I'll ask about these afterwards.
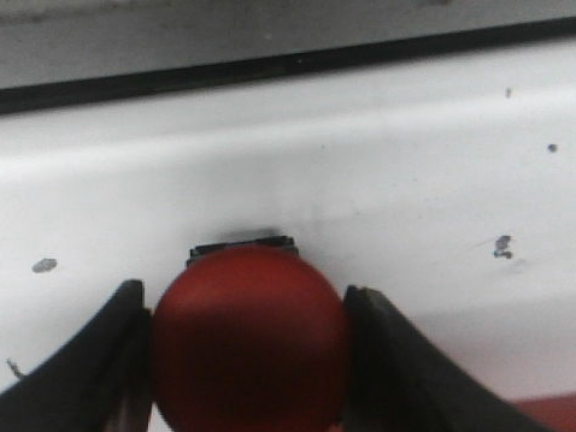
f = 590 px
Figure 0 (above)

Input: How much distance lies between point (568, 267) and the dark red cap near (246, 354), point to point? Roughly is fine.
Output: Around 13cm.
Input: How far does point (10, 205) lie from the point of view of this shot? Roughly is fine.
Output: Around 19cm.
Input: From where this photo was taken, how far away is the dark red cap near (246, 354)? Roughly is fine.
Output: Around 10cm.
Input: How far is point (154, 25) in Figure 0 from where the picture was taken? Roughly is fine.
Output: Around 11cm.
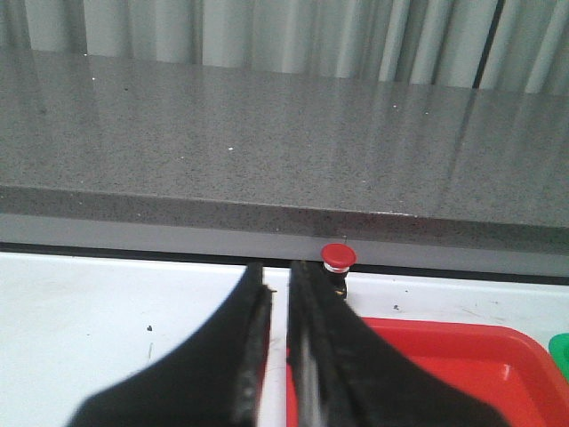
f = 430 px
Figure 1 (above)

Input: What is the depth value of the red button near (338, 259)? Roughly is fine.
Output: Around 48cm.
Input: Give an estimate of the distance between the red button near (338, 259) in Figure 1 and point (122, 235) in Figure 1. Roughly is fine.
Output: Around 28cm.
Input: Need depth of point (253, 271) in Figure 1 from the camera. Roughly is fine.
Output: Around 12cm.
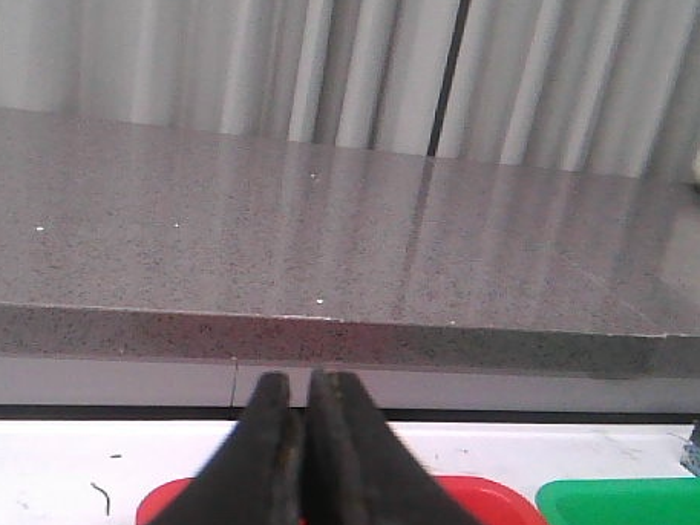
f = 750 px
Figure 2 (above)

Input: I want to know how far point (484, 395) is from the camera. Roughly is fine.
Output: Around 67cm.
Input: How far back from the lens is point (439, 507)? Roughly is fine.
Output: Around 8cm.
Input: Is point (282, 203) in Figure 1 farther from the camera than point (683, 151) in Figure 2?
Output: No.
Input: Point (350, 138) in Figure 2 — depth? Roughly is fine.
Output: Around 127cm.
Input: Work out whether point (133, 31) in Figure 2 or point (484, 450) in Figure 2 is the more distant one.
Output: Point (133, 31) in Figure 2.
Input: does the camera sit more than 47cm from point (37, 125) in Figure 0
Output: No.
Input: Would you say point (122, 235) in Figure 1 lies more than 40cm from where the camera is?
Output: Yes.
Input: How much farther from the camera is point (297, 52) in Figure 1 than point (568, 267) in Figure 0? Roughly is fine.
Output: 91cm.
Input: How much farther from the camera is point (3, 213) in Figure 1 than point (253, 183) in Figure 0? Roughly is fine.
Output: 34cm.
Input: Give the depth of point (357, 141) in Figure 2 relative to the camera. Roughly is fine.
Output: Around 127cm.
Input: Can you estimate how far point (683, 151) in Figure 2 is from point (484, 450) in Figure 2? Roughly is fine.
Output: Around 105cm.
